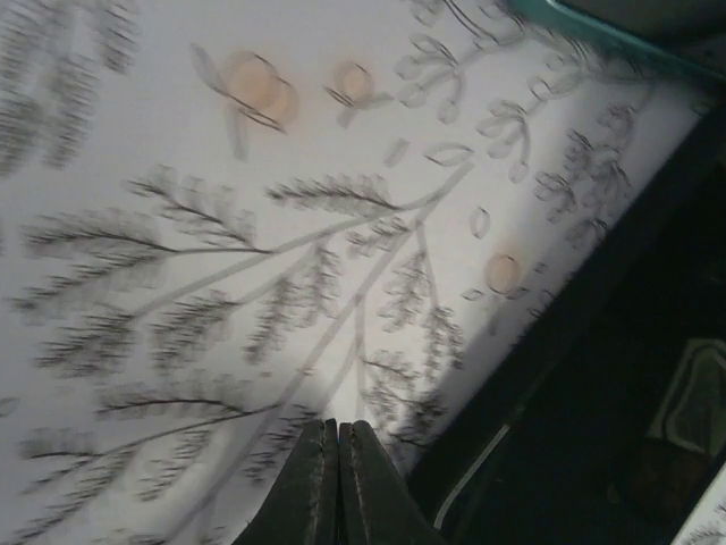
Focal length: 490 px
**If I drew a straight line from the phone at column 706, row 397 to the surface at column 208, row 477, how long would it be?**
14.9 centimetres

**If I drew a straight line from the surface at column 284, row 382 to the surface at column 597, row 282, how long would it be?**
8.3 centimetres

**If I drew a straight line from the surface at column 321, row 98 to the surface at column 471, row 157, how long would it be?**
3.7 centimetres

